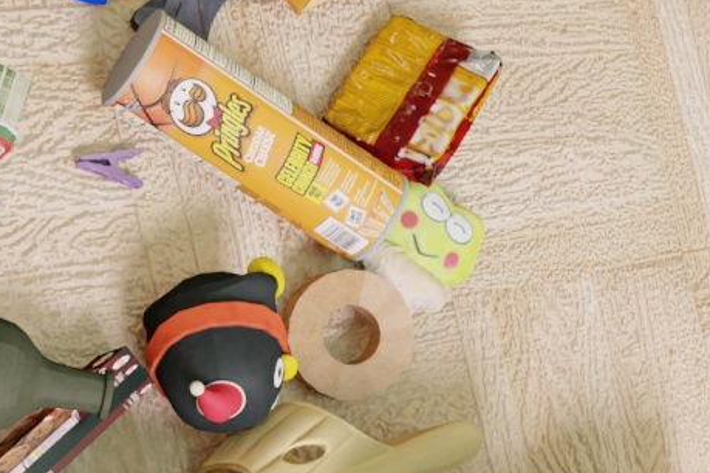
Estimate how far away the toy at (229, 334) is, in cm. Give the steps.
Edges: (219, 272), (219, 433)
True span across the line of sight ~ 10.7 cm
Span in the image = 433 - 272 = 161 px
Focal length ~ 1420 px
Distance from the camera = focal length * true span / span in the image = 1420 * 10.7 / 161 = 94.4 cm
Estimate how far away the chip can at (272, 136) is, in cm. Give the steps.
Edges: (123, 49), (392, 223)
True span across the line of sight ~ 22.6 cm
Span in the image = sqrt((392 - 123)**2 + (223 - 49)**2) = 320 px
Distance from the camera = focal length * true span / span in the image = 1420 * 22.6 / 320 = 100.3 cm
